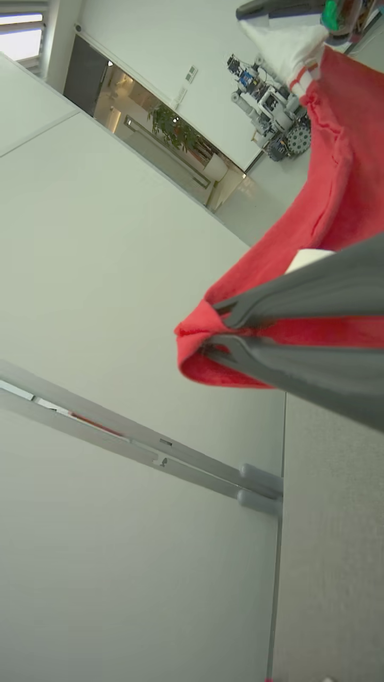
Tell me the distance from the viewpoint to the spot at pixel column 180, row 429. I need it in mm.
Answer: 683 mm
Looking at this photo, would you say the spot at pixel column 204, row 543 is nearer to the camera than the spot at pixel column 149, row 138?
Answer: yes
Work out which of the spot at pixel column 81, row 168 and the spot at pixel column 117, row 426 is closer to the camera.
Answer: the spot at pixel column 117, row 426
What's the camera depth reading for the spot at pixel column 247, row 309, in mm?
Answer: 78 mm
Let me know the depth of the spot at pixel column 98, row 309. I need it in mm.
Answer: 690 mm
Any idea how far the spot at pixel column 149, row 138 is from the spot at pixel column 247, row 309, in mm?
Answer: 5129 mm
